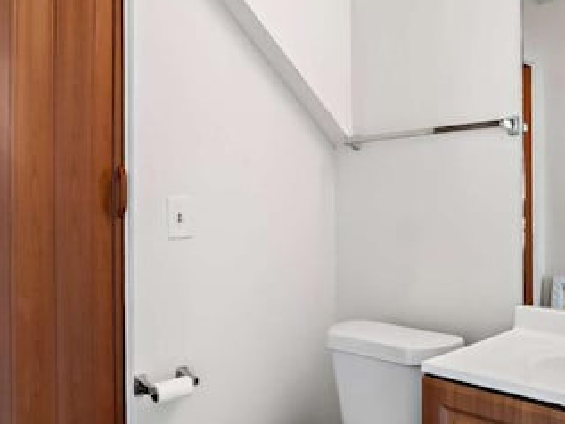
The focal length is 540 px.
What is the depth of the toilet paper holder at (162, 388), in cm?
153.2
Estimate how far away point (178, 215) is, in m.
1.63
